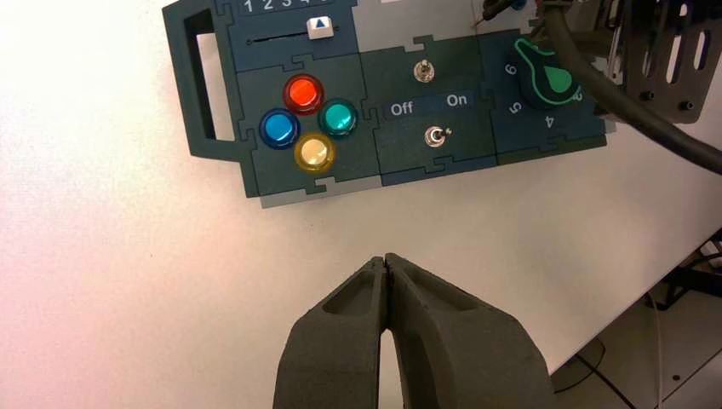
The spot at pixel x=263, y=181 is 9 centimeters above the table.
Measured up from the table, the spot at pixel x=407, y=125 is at 9 centimeters.
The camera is 39 centimeters above the table.
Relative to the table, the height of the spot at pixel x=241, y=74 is 9 centimeters.
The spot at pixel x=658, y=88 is 22 centimeters above the table.
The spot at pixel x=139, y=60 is 0 centimeters above the table.
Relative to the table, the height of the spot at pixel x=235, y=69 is 9 centimeters.
